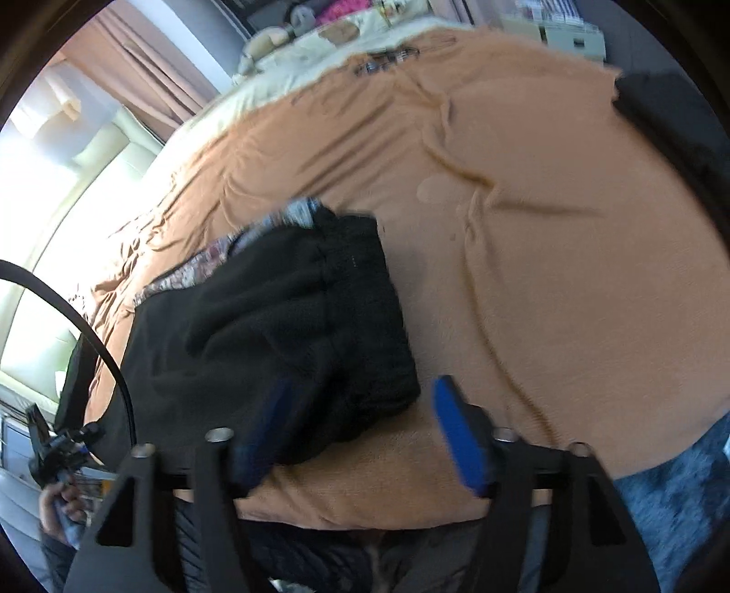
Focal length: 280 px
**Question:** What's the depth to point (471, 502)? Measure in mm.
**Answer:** 128 mm

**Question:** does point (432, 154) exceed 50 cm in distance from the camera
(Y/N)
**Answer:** N

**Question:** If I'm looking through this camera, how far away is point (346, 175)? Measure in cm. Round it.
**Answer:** 34 cm

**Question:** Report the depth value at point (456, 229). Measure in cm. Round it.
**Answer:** 23 cm

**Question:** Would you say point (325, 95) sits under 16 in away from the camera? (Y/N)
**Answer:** N

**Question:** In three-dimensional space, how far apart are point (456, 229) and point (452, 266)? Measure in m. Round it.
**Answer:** 0.04 m

